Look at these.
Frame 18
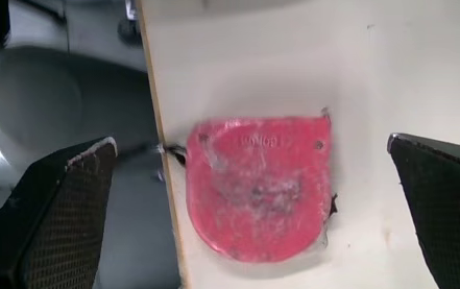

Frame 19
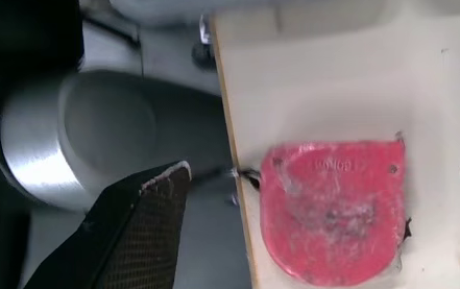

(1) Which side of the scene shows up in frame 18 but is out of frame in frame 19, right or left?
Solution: Right
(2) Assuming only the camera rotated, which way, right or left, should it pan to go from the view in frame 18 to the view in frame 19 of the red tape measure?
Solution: Left
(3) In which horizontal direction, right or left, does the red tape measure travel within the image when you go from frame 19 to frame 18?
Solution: Left
